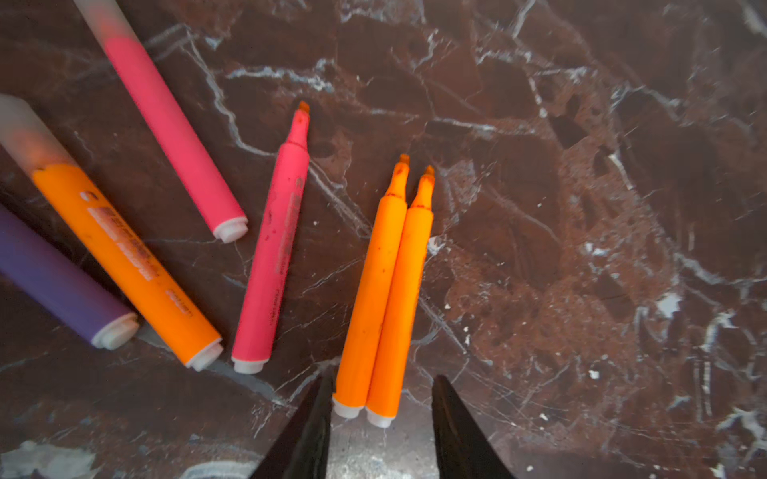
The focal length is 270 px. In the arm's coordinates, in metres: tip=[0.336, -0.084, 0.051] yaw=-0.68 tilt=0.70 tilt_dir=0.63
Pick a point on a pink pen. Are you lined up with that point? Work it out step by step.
Pink pen: pixel (187, 155)
Spot straight below the gripper: (366, 372)
Offset right in the picture ≈ -0.082 m
Offset up in the picture ≈ 0.090 m
Picture right, in the arm's axes = (cos(yaw), sin(yaw)) = (cos(-0.68), sin(-0.68)) = (0.778, -0.629)
Picture up, in the arm's axes = (-sin(yaw), cos(yaw)) = (0.629, 0.778)
Move = offset right * picture right + offset up * picture up = -0.082 * (0.778, -0.629) + 0.090 * (0.629, 0.778) = (-0.007, 0.122) m
Target = tip + move = (0.336, -0.084) + (-0.007, 0.122) = (0.329, 0.038) m
Length of the move = sqrt((-0.007)^2 + 0.122^2) = 0.122 m
Lined up (within 0.02 m)? 0.122 >= 0.02, so no
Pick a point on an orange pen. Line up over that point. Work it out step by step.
Orange pen: pixel (384, 393)
Spot straight below the gripper: (366, 372)
Offset right in the picture ≈ 0.008 m
Offset up in the picture ≈ -0.009 m
Picture right, in the arm's axes = (cos(yaw), sin(yaw)) = (cos(-0.68), sin(-0.68)) = (0.778, -0.629)
Picture up, in the arm's axes = (-sin(yaw), cos(yaw)) = (0.629, 0.778)
Move = offset right * picture right + offset up * picture up = 0.008 * (0.778, -0.629) + (-0.009) * (0.629, 0.778) = (0.001, -0.012) m
Target = tip + move = (0.336, -0.084) + (0.001, -0.012) = (0.337, -0.096) m
Length of the move = sqrt(0.001^2 + (-0.012)^2) = 0.012 m
Already lined up (within 0.02 m)? 0.012 < 0.02, so yes
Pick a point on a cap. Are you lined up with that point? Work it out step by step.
Cap: pixel (118, 331)
Spot straight below the gripper: (366, 372)
Offset right in the picture ≈ -0.099 m
Offset up in the picture ≈ 0.019 m
Picture right, in the arm's axes = (cos(yaw), sin(yaw)) = (cos(-0.68), sin(-0.68)) = (0.778, -0.629)
Picture up, in the arm's axes = (-sin(yaw), cos(yaw)) = (0.629, 0.778)
Move = offset right * picture right + offset up * picture up = -0.099 * (0.778, -0.629) + 0.019 * (0.629, 0.778) = (-0.065, 0.077) m
Target = tip + move = (0.336, -0.084) + (-0.065, 0.077) = (0.271, -0.007) m
Length of the move = sqrt((-0.065)^2 + 0.077^2) = 0.101 m
Lined up (within 0.02 m)? 0.101 >= 0.02, so no
